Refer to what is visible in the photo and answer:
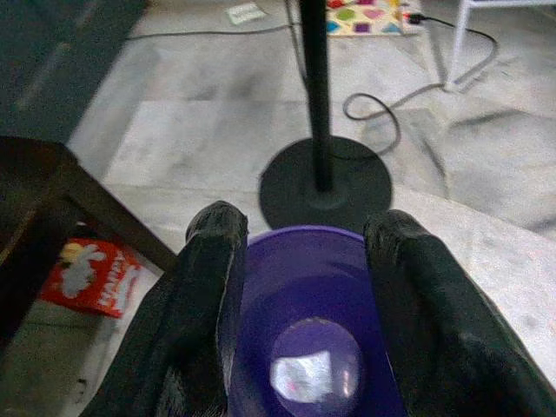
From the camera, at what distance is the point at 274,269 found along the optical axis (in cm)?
47.6

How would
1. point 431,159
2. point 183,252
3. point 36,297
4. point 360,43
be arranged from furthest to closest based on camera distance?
point 360,43
point 431,159
point 36,297
point 183,252

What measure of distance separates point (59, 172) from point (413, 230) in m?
0.38

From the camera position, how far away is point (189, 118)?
0.95 m

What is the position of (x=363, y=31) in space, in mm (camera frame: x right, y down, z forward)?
(260, -517, 1036)

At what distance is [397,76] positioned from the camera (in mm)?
927

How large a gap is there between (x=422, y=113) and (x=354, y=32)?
1.201 feet

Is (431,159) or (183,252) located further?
(431,159)

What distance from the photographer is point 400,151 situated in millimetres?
818

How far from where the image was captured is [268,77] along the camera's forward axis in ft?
3.24

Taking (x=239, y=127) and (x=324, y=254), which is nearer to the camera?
(x=324, y=254)

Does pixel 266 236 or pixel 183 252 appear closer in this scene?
pixel 183 252

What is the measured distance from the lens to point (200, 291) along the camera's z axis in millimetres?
61

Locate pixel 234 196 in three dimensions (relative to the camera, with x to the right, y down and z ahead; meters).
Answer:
(-0.101, -0.017, 0.820)

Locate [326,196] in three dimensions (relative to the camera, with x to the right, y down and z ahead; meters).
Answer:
(0.109, -0.016, 0.771)

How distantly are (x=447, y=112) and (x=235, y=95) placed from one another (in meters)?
0.56

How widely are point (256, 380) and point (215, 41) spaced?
0.98 metres

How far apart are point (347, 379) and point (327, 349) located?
2.23 inches

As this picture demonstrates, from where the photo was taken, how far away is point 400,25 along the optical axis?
39.89 inches

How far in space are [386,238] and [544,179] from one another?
2.825ft

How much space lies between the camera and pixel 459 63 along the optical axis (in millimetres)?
918

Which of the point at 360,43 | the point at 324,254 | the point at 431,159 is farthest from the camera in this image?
the point at 360,43

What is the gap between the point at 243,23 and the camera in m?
1.12
